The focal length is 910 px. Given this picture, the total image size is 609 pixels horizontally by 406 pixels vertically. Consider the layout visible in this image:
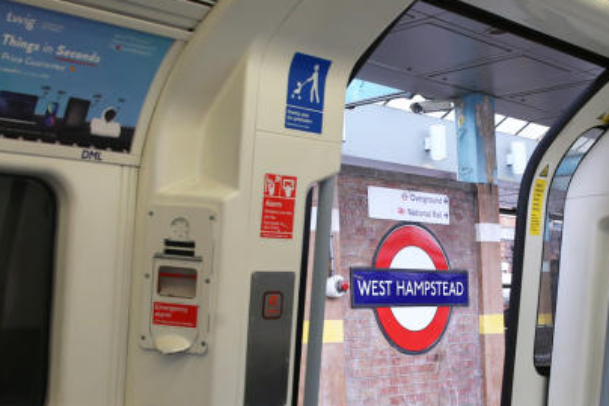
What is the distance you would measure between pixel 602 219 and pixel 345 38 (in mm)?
2145

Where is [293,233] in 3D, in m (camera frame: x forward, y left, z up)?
(2.95, 0.03, -0.10)

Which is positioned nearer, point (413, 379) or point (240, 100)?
point (240, 100)

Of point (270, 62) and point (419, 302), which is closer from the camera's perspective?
point (270, 62)

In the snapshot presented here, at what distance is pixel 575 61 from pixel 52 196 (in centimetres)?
549

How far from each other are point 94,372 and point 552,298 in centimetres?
264

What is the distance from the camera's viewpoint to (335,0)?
111 inches

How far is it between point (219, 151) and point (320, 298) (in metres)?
0.57

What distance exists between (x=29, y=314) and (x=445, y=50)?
17.1 ft

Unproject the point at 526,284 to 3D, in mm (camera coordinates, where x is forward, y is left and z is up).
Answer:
(4621, -1153, -421)

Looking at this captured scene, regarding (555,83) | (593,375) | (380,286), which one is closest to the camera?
(593,375)

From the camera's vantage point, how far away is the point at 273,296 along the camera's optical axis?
114 inches

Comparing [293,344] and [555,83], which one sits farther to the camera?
[555,83]

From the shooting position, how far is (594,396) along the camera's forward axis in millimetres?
4443

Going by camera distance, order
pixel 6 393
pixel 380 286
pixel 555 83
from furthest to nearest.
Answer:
pixel 380 286, pixel 555 83, pixel 6 393

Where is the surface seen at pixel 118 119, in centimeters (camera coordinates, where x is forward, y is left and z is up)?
(283, 55, 24)

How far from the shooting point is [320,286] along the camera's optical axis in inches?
121

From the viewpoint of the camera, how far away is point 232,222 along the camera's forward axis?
279cm

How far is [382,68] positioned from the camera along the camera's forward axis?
8.21m

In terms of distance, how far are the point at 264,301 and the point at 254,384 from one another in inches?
10.3

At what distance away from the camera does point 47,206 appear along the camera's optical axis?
279 centimetres

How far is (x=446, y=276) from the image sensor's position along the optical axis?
1137 centimetres

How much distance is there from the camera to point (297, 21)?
9.38 feet
